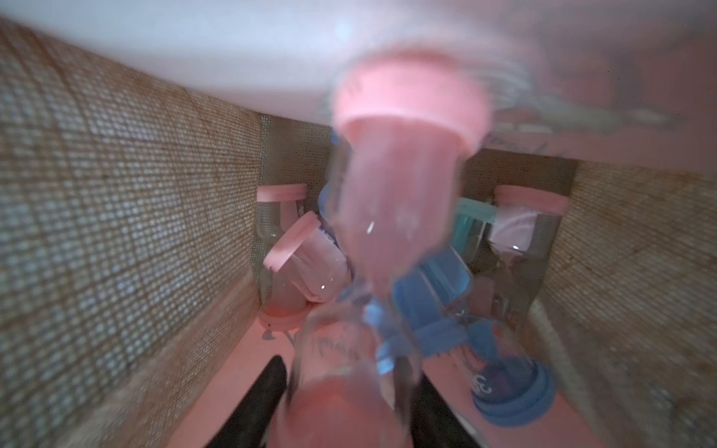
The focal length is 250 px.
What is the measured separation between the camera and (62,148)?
0.06 meters

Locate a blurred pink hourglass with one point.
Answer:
(396,194)

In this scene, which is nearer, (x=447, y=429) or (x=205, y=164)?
(x=447, y=429)

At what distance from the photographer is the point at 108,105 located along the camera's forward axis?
0.07 m

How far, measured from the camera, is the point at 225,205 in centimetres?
14.5

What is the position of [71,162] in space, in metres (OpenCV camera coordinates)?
(-0.071, -0.015, 0.065)

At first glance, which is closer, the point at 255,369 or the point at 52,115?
the point at 52,115

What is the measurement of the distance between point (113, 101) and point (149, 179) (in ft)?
0.09

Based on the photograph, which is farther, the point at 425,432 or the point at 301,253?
the point at 301,253

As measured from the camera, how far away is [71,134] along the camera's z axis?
2.52 inches

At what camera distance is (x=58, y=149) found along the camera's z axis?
6.2 centimetres

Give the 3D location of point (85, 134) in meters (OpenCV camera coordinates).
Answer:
(-0.070, -0.023, 0.067)

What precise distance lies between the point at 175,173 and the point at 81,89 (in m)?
0.04

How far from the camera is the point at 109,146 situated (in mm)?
74

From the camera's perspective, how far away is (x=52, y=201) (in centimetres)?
6.2

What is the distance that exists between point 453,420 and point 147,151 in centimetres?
12.3

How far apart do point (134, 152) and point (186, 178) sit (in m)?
0.03

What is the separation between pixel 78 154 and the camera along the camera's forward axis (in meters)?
0.07
